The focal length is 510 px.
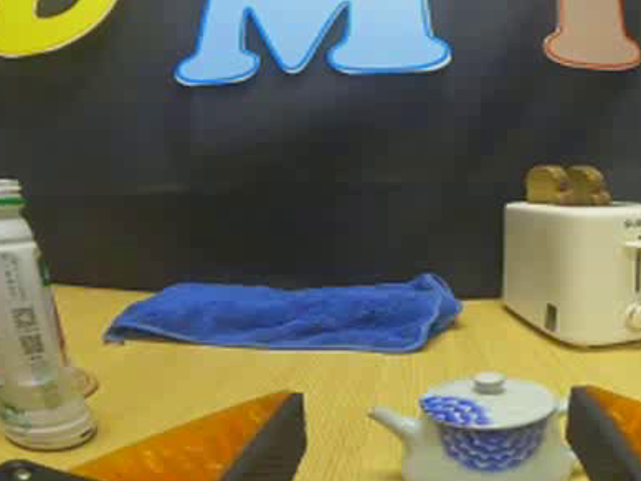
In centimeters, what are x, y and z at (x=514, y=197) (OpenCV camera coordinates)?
(25.0, -6.3, 61.4)

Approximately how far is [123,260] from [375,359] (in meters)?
0.476

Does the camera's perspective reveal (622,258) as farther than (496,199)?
No

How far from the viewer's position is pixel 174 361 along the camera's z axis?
45.2cm

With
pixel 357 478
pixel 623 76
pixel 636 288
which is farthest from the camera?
pixel 623 76

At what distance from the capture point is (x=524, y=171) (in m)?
0.607

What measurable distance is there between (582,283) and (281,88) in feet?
1.542

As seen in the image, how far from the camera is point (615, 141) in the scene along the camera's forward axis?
57.5 cm

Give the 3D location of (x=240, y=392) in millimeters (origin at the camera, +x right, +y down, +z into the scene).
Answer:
(-67, 136, 379)

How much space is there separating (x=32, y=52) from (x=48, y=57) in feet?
0.172

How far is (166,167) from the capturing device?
70.6cm

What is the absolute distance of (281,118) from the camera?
0.658 metres

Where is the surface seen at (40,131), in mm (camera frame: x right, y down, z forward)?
(-506, -210, 750)

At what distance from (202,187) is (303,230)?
16.3 cm

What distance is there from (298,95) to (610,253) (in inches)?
17.77

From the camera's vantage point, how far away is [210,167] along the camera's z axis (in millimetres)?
690

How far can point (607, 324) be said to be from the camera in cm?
40.9

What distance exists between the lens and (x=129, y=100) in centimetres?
70.4

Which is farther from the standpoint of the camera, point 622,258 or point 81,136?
point 81,136

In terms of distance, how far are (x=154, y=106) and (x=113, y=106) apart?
83 mm

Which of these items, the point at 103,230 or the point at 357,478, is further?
the point at 103,230

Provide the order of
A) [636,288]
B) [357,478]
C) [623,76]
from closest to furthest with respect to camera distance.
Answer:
[357,478] → [636,288] → [623,76]

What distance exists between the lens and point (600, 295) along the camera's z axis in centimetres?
40.9
